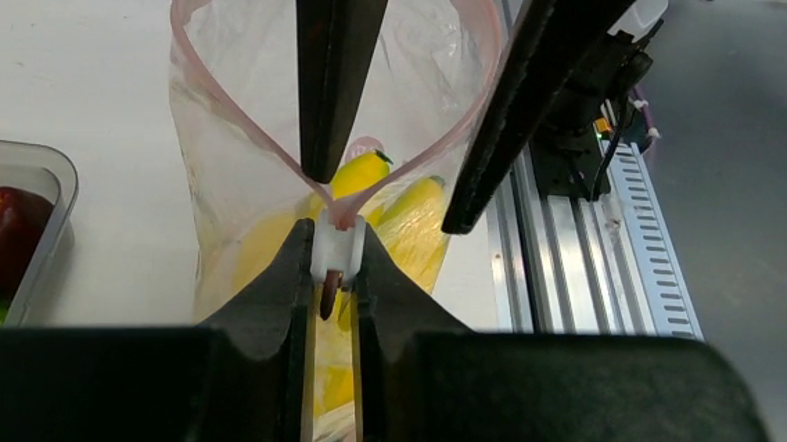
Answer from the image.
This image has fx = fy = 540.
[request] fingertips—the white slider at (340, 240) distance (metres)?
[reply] about 0.032 m
